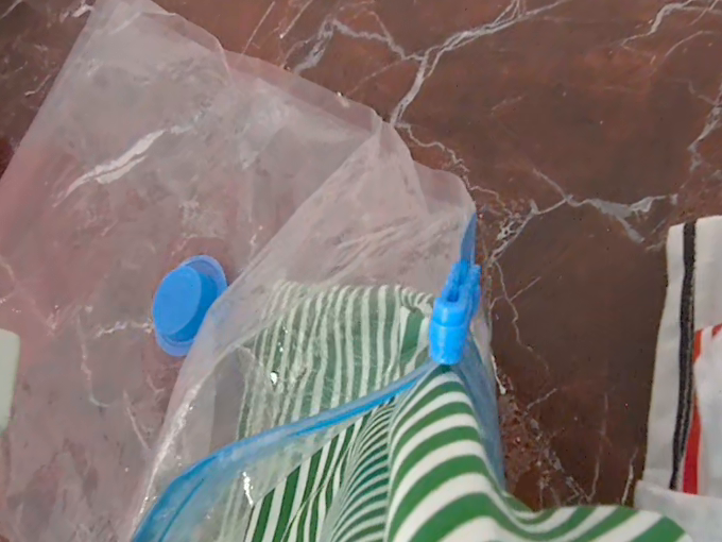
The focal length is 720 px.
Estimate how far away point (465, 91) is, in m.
0.35
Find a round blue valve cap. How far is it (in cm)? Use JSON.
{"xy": [191, 286], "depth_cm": 37.9}
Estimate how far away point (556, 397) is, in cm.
29.0
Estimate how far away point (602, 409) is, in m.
0.28
